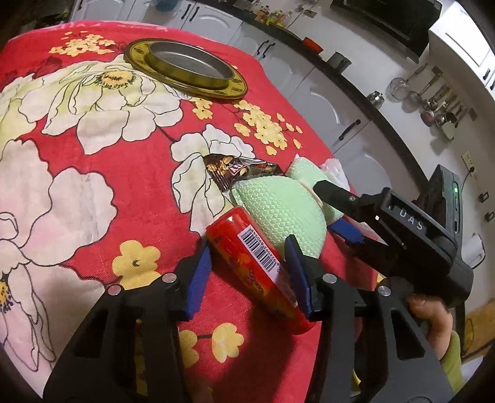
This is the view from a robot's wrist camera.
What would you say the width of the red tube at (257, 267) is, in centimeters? 2.5 cm
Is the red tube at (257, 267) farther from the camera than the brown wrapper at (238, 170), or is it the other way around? the brown wrapper
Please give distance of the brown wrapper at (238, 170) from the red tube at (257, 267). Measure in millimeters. 79 mm
